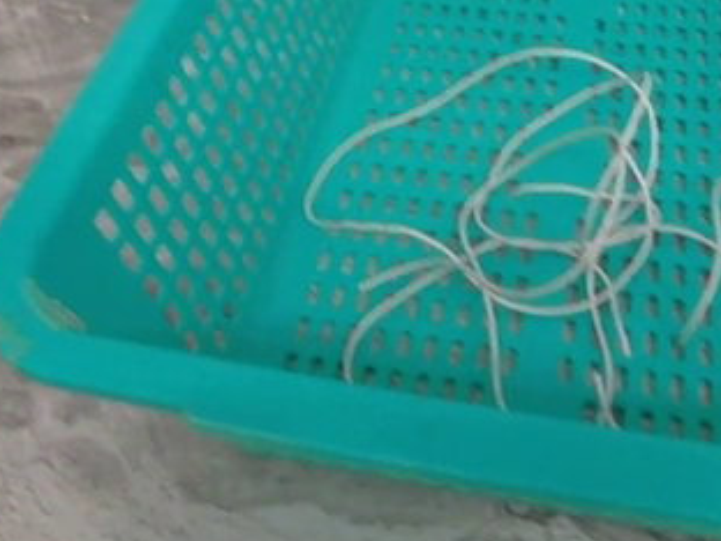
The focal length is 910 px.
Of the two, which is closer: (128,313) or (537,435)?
(537,435)

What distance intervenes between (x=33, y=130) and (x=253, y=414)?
254mm

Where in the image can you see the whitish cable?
(592, 253)

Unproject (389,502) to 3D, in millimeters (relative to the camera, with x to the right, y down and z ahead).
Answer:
(9, 70, 281)

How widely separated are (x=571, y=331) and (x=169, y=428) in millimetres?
137

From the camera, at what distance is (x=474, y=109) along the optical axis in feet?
1.22

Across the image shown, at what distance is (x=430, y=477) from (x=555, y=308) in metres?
0.14

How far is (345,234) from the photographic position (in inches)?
13.28

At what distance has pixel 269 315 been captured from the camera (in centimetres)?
31.5

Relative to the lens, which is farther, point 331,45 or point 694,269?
point 331,45

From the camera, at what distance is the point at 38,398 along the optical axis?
12.23 inches

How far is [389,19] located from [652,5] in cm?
12.1

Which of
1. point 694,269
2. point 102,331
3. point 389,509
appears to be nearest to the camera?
point 102,331

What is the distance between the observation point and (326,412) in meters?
0.18

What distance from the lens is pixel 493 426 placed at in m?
0.18

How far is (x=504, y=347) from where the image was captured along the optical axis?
0.993 feet

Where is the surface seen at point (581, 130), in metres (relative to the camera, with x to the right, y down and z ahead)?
(0.088, -0.056, 0.355)

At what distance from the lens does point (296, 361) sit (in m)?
0.31

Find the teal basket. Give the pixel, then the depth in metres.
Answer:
(213, 412), 0.185 metres
